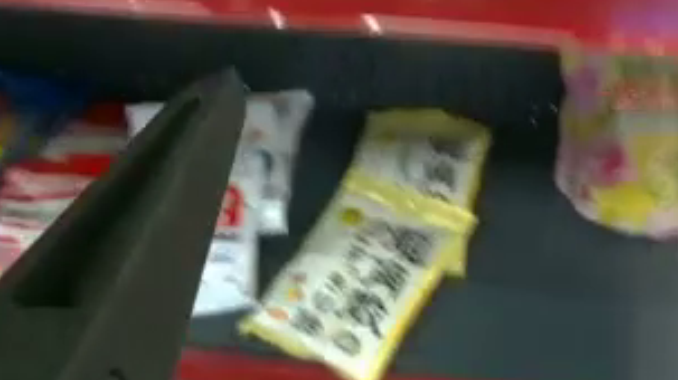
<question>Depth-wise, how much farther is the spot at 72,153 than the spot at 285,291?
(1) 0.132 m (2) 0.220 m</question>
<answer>1</answer>
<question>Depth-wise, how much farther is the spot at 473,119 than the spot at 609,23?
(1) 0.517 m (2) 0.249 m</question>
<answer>1</answer>
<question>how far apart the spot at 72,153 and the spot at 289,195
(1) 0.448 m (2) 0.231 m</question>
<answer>2</answer>
